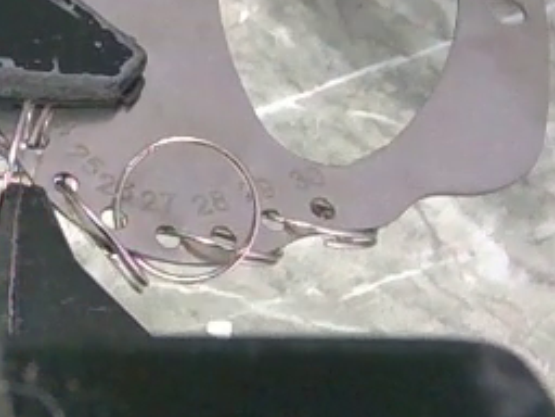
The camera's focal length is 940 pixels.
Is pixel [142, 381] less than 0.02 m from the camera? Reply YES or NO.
NO.

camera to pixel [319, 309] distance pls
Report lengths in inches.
15.2 in.

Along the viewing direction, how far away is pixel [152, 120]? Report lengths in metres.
0.168 m.

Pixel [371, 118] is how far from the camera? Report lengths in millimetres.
370 mm.

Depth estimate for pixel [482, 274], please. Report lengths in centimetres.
37.3 cm.

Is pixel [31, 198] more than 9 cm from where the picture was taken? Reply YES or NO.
YES.

